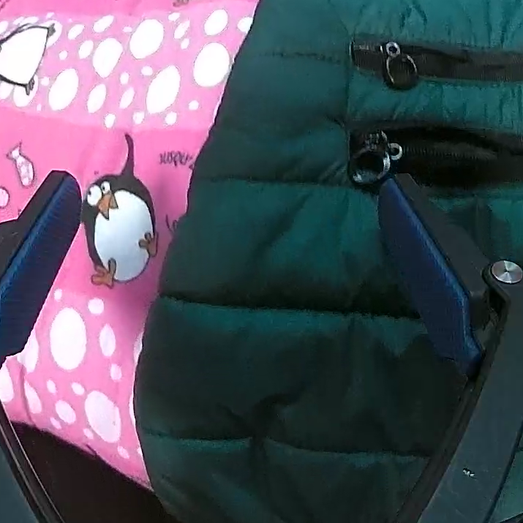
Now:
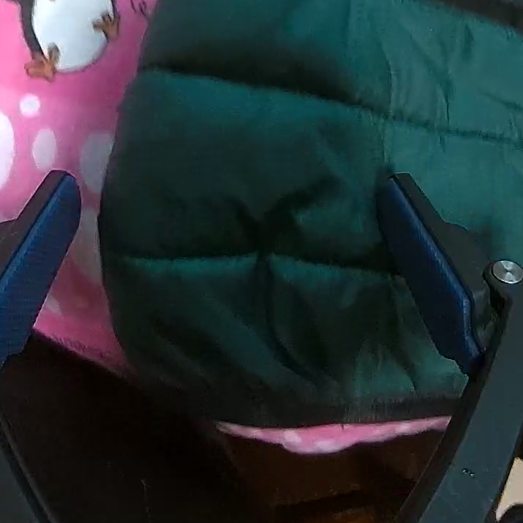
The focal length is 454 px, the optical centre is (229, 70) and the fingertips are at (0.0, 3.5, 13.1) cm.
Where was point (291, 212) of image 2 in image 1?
[277, 407]
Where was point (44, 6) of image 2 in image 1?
[103, 225]
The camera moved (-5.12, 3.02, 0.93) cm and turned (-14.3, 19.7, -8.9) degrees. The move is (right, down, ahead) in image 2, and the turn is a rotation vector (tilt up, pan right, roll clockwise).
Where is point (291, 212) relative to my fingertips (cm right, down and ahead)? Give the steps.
Match in image 1: (277, 407)
Lens distortion: large, but it has little effect on this depth
Without the rotation = (277, 407) rotated by (14.3, -19.7, 8.9) degrees = (82, 256)
Shift in x = 82 - 291 = -209 px
Pixels from centre = 82 - 229 = -147 px
Depth = (focal length · move right - pixels from centre · move ahead) / shift = (454 · (-5.12) - (-147) · 0.93) / (-209) = (-2324.48 - (-136.71)) / (-209) = -2187.77 / (-209) = 10.5 cm
Right of the camera ≈ 1.5 cm
Down from the camera ≈ 3.4 cm
From the fingertips = (right, down, depth) - fingertips = (1.5, 3.4, 10.5) - (0.0, 3.5, 13.1) = (1.5, -0.1, -2.6) cm
Between the fingers? maybe
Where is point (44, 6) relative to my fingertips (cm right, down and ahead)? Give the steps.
Match in image 1: (103, 225)
Lens distortion: large, but it has little effect on this depth
Without the rotation = (103, 225) rotated by (14.3, -19.7, 8.9) degrees = (-97, 85)
Shift in x = -97 - 44 = -141 px
Pixels from centre = -97 - 229 = -326 px
Depth = (focal length · move right - pixels from centre · move ahead) / shift = (454 · (-5.12) - (-326) · 0.93) / (-141) = (-2324.48 - (-303.18)) / (-141) = -2021.3 / (-141) = 14.3 cm
Right of the camera ≈ -6.2 cm
Down from the camera ≈ -2.2 cm
From the fingertips = (right, down, depth) - fingertips = (-6.2, -2.2, 14.3) - (0.0, 3.5, 13.1) = (-6.2, -5.7, 1.2) cm
Between the fingers? no
